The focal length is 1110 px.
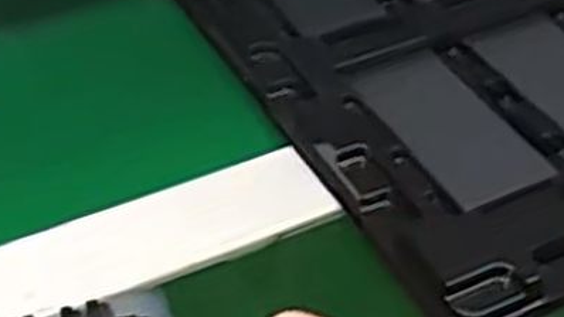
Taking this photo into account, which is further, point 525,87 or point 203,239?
point 525,87

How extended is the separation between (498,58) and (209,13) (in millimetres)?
130

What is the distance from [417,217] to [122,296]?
0.349 feet

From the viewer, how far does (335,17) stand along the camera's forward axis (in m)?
0.491

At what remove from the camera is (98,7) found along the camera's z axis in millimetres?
545

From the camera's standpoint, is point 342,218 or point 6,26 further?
point 6,26

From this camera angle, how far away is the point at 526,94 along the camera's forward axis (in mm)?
458

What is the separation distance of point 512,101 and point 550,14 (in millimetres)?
72

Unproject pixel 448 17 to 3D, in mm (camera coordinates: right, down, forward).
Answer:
(75, -63, 494)

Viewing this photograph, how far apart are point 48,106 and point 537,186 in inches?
9.43

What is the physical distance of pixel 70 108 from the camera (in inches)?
20.72

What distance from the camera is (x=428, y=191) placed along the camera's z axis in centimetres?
40.8

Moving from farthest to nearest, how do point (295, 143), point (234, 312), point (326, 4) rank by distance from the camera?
point (326, 4) > point (295, 143) > point (234, 312)

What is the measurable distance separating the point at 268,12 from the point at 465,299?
182 mm

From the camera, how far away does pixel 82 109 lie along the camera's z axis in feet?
1.726

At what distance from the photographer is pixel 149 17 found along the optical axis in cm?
53.7

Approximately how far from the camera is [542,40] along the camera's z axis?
1.598 ft

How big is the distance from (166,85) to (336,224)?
0.144 metres

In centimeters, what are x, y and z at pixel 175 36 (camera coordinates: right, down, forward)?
(-5.1, -5.8, 52.8)

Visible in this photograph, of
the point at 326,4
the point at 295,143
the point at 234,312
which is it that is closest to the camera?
the point at 234,312

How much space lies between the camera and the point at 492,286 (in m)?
0.372

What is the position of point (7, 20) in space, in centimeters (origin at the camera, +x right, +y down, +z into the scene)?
(-13.6, -6.8, 55.0)

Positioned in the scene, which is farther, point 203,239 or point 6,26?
point 6,26
